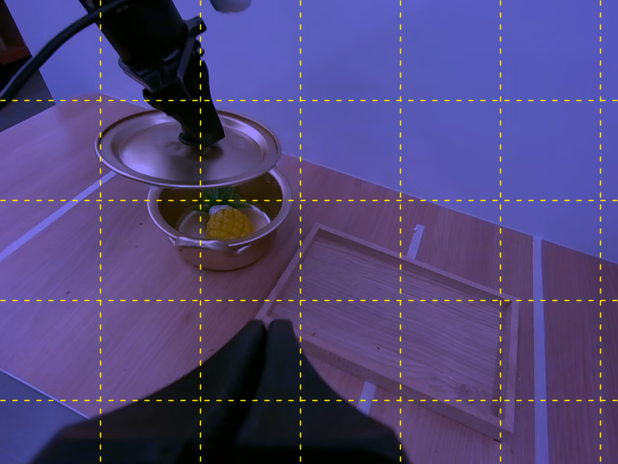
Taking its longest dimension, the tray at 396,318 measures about 26.0cm.
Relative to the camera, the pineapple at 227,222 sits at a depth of 43.0cm.
